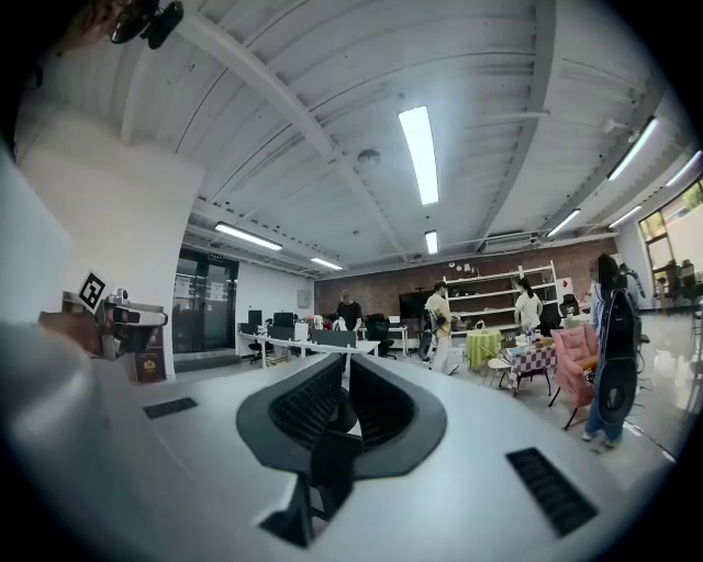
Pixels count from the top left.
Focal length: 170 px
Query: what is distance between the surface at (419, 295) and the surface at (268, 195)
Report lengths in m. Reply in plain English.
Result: About 4.16 meters.
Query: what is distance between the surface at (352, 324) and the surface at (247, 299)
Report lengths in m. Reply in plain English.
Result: About 3.13 meters.
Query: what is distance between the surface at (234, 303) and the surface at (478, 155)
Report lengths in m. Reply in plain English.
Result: About 5.54 meters.
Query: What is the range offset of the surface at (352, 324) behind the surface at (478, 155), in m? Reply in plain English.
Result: Around 1.55 meters, I think.
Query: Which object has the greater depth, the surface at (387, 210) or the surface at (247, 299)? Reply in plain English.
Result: Looks like the surface at (247, 299).
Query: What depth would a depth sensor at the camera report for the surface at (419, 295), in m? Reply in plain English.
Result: 4.35 meters or so.
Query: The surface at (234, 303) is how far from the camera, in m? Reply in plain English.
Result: Close to 3.84 meters.
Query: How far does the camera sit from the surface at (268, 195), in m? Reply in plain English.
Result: About 2.09 meters.
